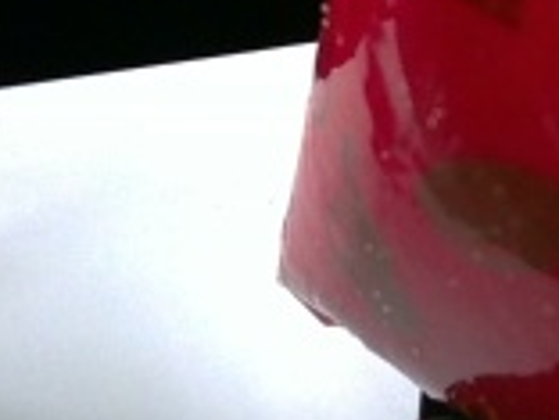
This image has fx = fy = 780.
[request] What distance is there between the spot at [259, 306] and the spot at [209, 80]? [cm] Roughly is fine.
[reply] Close to 19 centimetres.
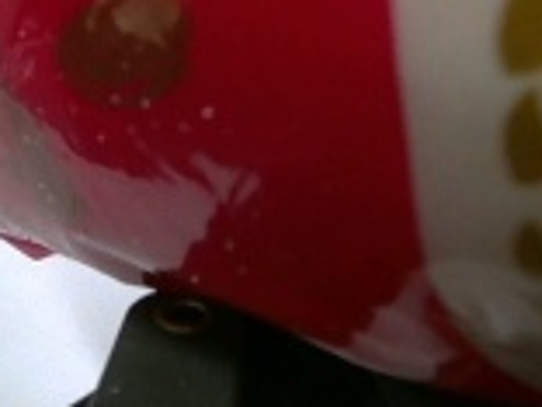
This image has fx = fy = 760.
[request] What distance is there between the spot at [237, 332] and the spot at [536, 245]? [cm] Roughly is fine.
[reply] Close to 3 centimetres.
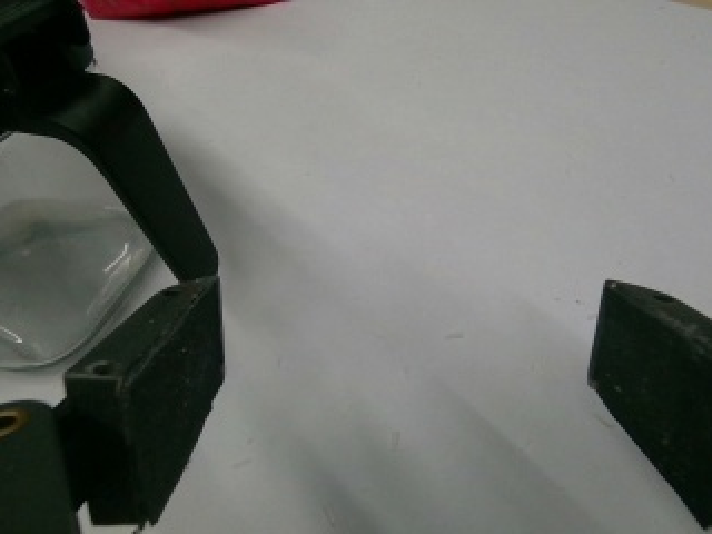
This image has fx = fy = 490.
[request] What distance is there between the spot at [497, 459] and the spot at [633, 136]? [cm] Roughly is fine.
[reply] Close to 16 centimetres.
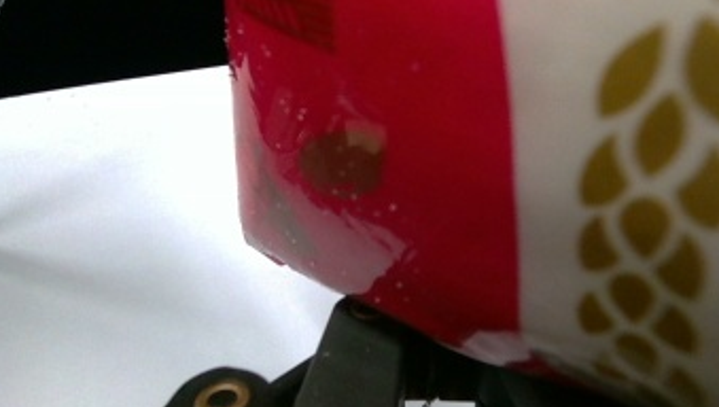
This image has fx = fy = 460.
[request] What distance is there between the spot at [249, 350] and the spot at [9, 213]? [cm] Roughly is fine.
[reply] Close to 16 centimetres.
